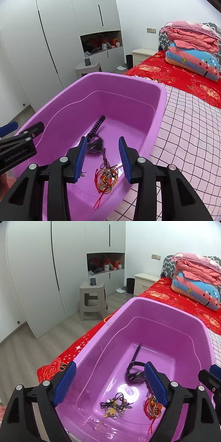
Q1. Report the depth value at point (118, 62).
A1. 211.3cm

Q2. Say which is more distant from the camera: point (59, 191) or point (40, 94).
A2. point (40, 94)

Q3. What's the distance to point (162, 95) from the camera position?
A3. 20.8cm

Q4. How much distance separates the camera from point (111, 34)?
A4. 187.5cm

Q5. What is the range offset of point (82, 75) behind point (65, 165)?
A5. 119.7cm

